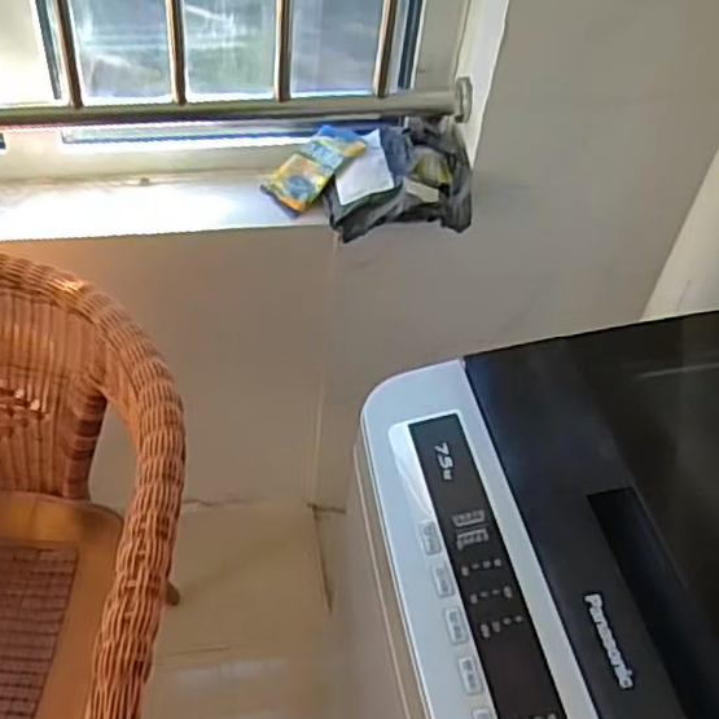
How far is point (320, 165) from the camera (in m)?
1.18
